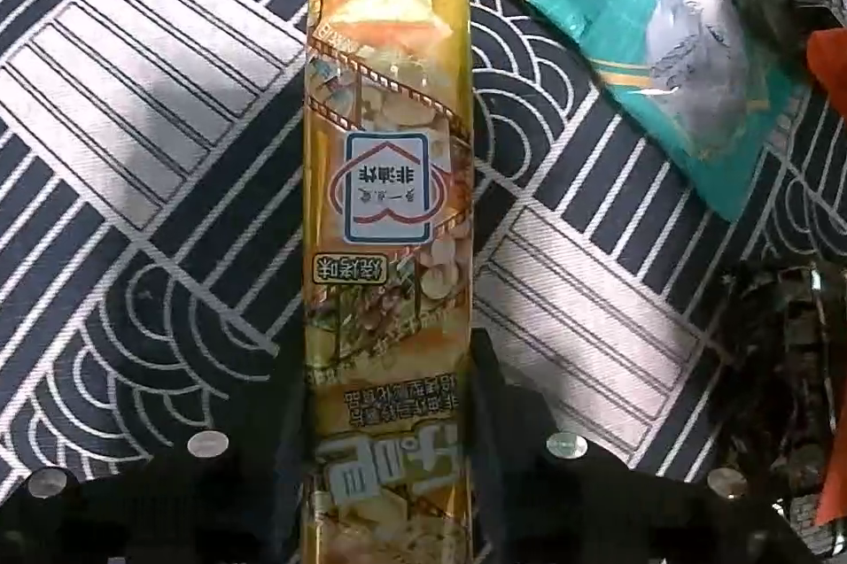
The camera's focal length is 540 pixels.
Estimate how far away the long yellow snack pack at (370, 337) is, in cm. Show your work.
Physical size ~ 3.1 cm
Edge pixels: (306, 337), (468, 337)
Size in pixels = 468 - 306 = 162 px
Distance from the camera = focal length * physical size / size in pixels = 540 * 3.1 / 162 = 10.3 cm
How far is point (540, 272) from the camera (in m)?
0.144
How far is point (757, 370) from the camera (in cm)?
12.3
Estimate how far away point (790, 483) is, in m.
0.104
